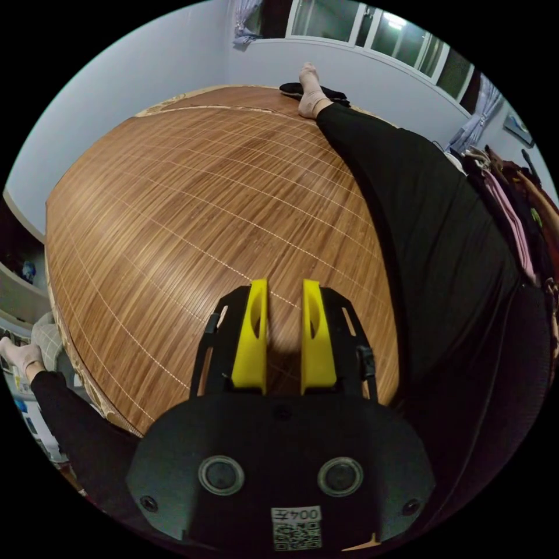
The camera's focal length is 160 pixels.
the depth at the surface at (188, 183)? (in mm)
around 233 mm
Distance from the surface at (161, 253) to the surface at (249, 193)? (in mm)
around 162 mm
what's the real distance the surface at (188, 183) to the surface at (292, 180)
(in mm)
around 189 mm
